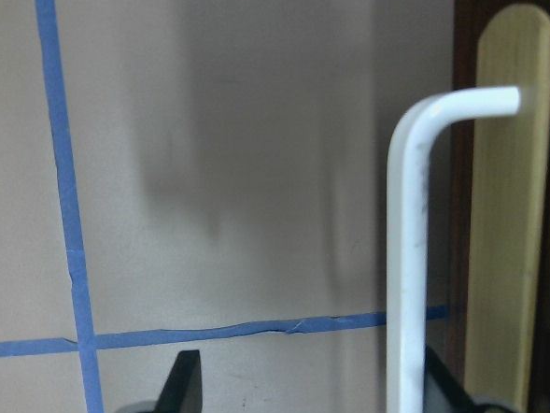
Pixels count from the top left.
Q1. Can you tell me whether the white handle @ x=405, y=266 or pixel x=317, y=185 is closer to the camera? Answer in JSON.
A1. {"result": "white handle @ x=405, y=266"}

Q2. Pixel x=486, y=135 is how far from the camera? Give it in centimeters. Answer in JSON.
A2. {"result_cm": 13.8}

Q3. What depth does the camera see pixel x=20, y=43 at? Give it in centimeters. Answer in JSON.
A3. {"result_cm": 23.1}

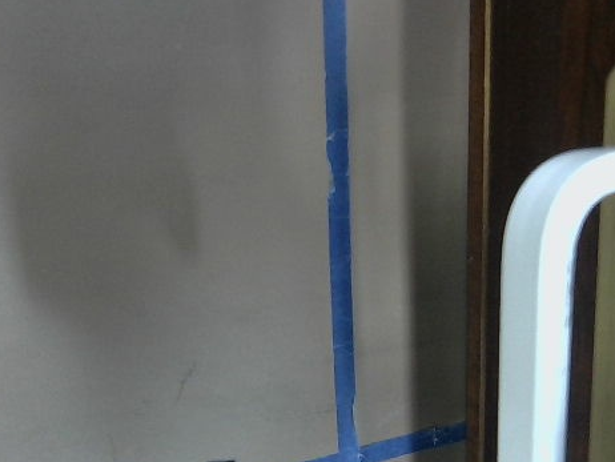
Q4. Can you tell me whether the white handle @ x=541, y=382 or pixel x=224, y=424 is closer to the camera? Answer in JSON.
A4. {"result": "white handle @ x=541, y=382"}

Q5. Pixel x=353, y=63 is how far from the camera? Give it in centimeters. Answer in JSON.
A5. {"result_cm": 25.7}

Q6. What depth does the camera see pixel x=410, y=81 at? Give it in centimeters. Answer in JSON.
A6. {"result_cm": 26.7}

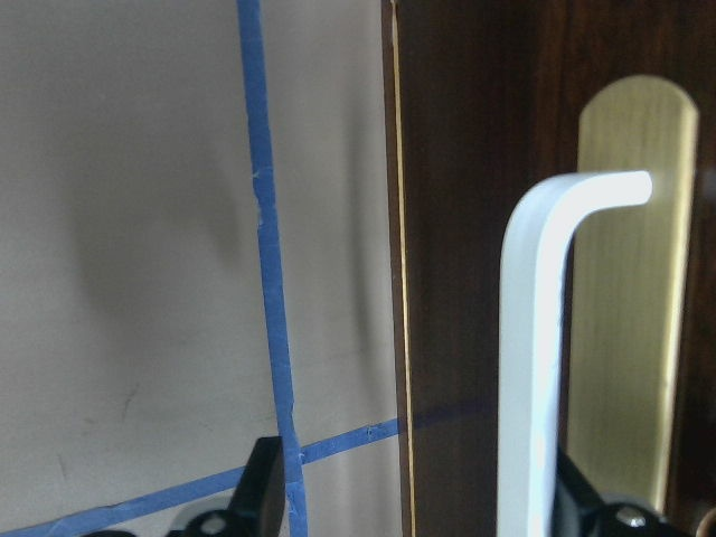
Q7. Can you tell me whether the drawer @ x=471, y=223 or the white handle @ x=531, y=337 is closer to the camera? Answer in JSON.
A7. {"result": "white handle"}

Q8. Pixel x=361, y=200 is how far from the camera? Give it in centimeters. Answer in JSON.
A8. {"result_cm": 26.3}

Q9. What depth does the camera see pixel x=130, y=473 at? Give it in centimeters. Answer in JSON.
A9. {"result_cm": 23.7}

